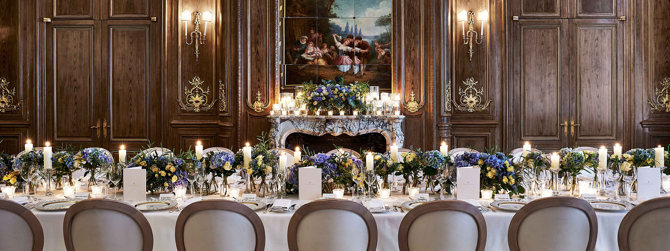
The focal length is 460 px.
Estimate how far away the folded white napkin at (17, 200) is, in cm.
277.8
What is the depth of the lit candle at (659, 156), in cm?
316.6
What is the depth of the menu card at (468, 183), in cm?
278.5
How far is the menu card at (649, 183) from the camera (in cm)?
280.7
